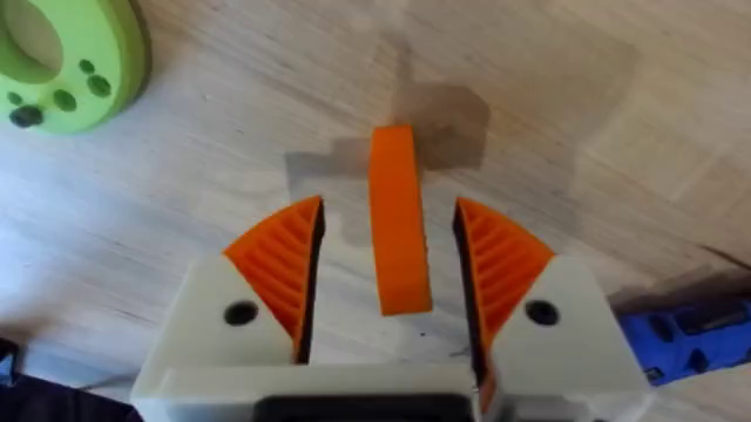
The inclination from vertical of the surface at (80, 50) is 89 degrees.
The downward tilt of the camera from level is 56 degrees.
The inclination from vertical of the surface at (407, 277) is 45 degrees.
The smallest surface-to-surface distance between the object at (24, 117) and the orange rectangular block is 14.6cm.
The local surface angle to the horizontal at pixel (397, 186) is 66 degrees.
